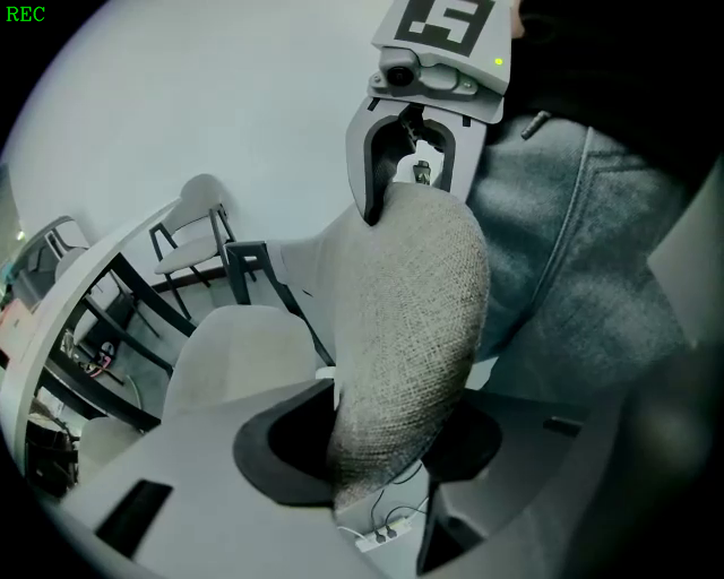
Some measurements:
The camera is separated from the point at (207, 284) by 117.0cm.
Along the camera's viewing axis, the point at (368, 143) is 10.7cm out.
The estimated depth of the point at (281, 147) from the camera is 79.8cm.
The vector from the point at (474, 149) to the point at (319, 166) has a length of 120.3cm.
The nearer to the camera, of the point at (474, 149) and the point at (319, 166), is the point at (474, 149).
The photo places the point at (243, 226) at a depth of 103.1cm.
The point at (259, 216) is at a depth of 103.3cm.
